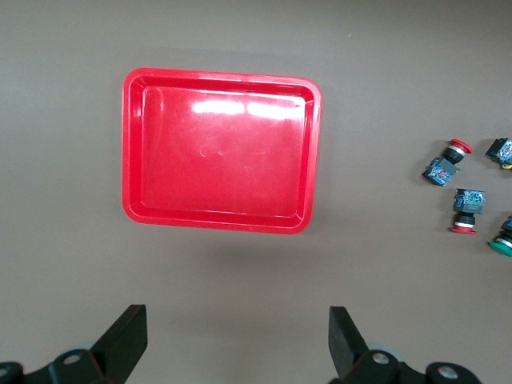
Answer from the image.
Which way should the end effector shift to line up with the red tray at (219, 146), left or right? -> Pretty sure it's left.
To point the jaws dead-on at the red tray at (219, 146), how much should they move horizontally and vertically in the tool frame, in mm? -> You'd move 59 mm to the left and 116 mm up.
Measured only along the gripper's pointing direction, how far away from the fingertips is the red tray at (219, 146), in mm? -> 397 mm ahead.
